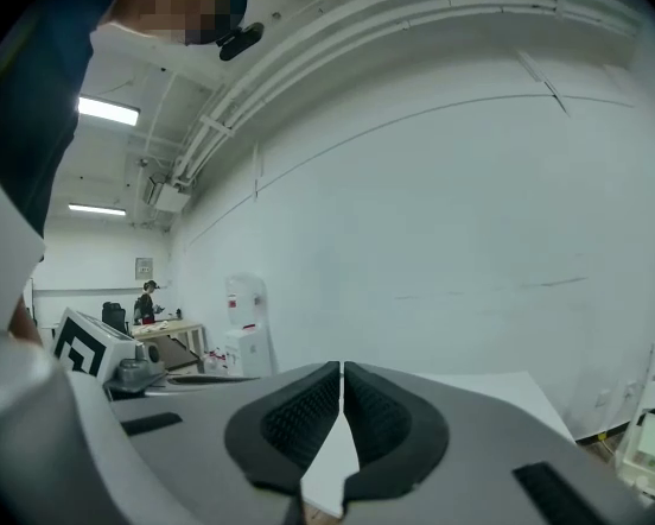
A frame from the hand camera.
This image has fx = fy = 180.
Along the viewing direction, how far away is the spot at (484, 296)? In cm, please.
65.6 centimetres.
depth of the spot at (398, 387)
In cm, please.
It's 6.4 centimetres away.
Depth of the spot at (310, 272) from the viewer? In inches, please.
Maybe 49.6 inches.
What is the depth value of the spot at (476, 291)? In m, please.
It's roughly 0.682 metres from the lens.
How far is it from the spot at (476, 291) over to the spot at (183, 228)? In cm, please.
roughly 486.0 centimetres
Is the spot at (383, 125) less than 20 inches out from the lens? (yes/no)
no
